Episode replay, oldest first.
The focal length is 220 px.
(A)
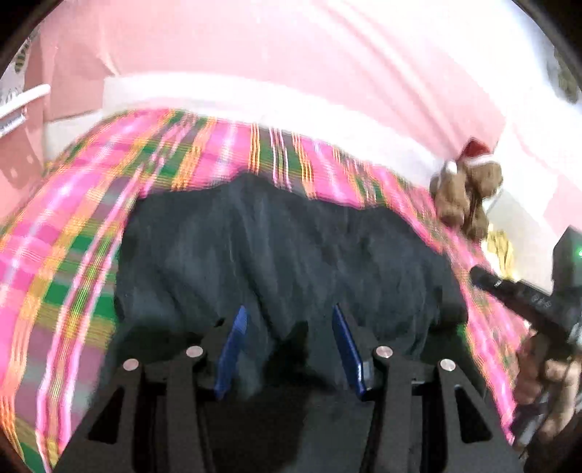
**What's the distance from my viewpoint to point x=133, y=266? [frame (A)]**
About 0.155 m.

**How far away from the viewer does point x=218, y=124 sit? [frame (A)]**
That's 0.553 m.

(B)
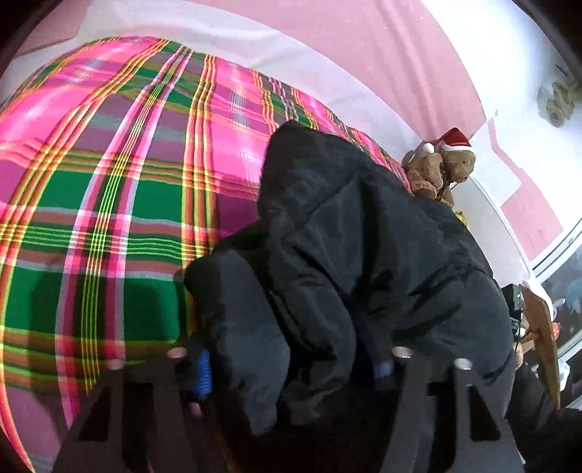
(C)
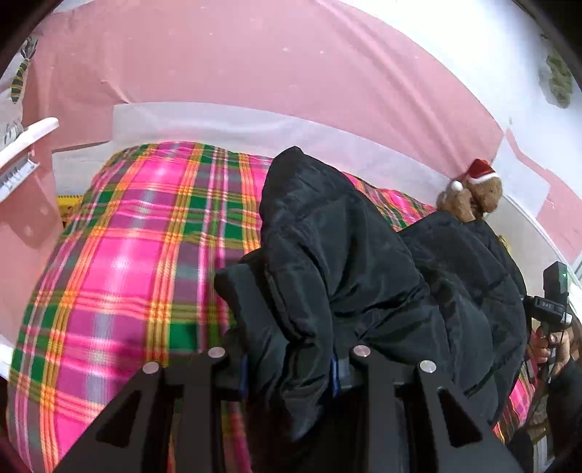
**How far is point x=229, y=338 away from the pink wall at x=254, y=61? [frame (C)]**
approx 0.681 m

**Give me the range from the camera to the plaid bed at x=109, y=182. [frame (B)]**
The plaid bed at x=109, y=182 sits about 0.114 m away.

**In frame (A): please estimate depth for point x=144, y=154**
I'd estimate 0.352 m.

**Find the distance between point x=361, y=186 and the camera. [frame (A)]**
I'd say 0.596 m.

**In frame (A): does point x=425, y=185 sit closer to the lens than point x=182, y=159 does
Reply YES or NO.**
NO

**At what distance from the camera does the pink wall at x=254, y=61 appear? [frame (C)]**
It's roughly 0.459 m from the lens.

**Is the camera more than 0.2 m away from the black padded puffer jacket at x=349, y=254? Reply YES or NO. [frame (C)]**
NO

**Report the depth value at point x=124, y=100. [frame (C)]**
Point x=124, y=100 sits about 0.429 m away.

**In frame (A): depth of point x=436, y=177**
I'd say 0.837 m.

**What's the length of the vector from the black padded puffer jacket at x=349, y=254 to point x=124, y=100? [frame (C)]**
It's about 0.764 m.

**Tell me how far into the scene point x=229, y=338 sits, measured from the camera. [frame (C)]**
It's 0.089 m away.

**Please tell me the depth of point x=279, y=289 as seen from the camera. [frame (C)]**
0.092 m or so.

